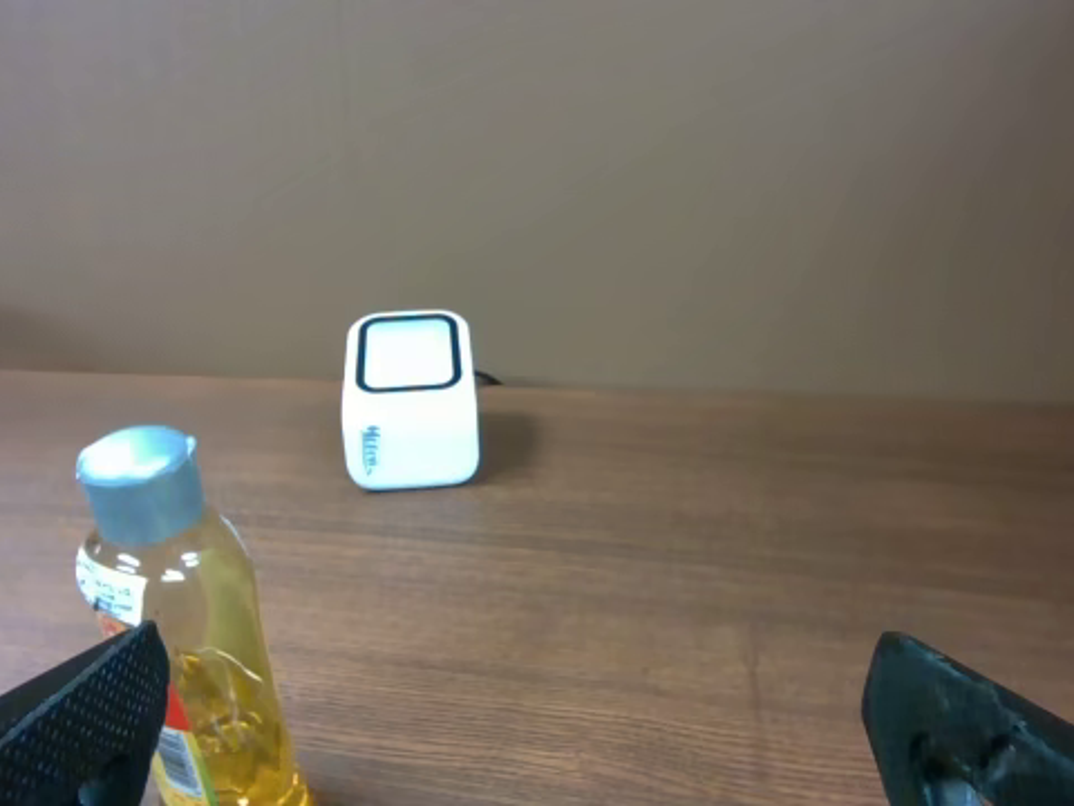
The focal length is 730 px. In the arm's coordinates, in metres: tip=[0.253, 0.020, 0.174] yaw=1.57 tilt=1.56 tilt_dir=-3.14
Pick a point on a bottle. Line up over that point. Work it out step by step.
Bottle: pixel (162, 560)
Spot straight below the gripper: below the image
Offset right in the image: about -0.103 m
Offset up in the image: about 0.096 m
Image right, in the arm's axes = (cos(yaw), sin(yaw)) = (cos(1.57), sin(1.57)) = (0.001, 1.000)
Image up, in the arm's axes = (-sin(yaw), cos(yaw)) = (-1.000, 0.001)
Move = offset right * image right + offset up * image up = -0.103 * (0.001, 1.000) + 0.096 * (-1.000, 0.001) = (-0.096, -0.103) m
Goal = tip + move = (0.253, 0.020) + (-0.096, -0.103) = (0.157, -0.083) m
Length of the move = sqrt((-0.096)^2 + (-0.103)^2) = 0.141 m
Lined up already (within 0.02 m)? 0.141 >= 0.02, so no
